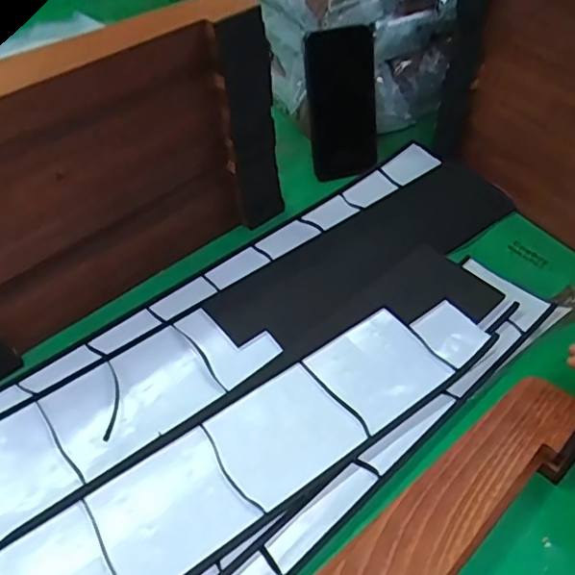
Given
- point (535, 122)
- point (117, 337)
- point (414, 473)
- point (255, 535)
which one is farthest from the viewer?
point (535, 122)

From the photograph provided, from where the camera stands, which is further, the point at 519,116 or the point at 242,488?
the point at 519,116

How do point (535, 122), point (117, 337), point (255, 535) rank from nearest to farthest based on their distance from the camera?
point (255, 535) → point (117, 337) → point (535, 122)

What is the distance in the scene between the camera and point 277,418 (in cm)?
44.9

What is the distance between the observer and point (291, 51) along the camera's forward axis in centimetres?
68.2

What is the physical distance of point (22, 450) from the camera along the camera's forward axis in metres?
0.439

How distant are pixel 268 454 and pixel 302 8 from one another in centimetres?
47.5

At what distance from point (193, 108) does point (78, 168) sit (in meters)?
0.114

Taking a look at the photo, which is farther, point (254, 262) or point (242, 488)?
point (254, 262)

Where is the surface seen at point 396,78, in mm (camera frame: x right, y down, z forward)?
(131, -252, 683)

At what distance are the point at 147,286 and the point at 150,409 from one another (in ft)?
0.491

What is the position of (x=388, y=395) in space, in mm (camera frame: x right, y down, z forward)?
(83, 88, 464)

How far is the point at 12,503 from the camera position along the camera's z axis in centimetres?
41.4

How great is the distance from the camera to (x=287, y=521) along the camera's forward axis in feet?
1.325

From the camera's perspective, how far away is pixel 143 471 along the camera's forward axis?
42.3 cm

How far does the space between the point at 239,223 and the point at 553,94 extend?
0.331 metres

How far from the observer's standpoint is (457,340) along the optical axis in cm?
48.9

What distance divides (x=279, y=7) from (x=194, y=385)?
45.6 centimetres

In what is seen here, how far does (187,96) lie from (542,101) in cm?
33.6

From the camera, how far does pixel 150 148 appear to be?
1.649ft

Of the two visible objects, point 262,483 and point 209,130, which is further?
point 209,130

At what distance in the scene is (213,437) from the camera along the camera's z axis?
0.436 metres

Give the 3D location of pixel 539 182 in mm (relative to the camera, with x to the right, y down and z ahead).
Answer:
(262, -109, 588)
